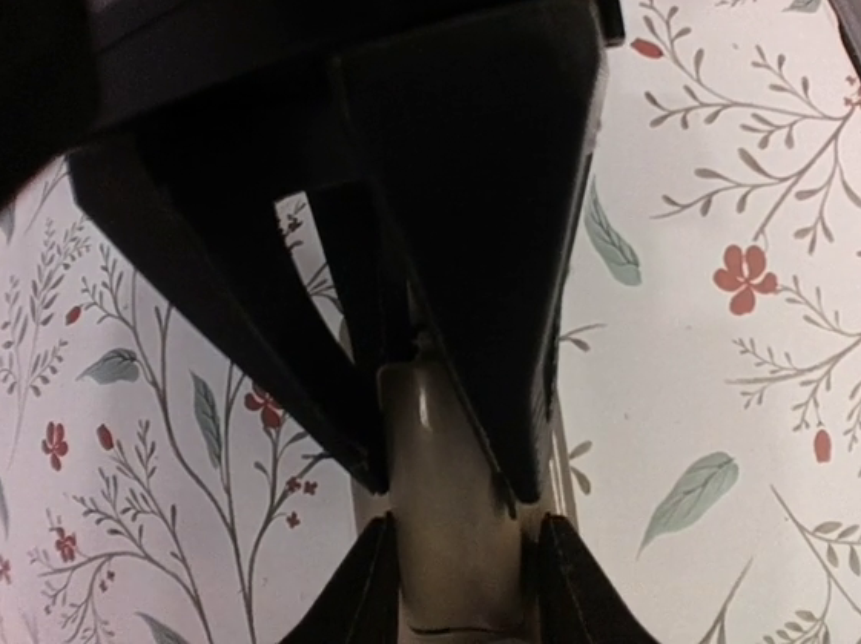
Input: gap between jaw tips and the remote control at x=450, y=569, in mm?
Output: 10 mm.
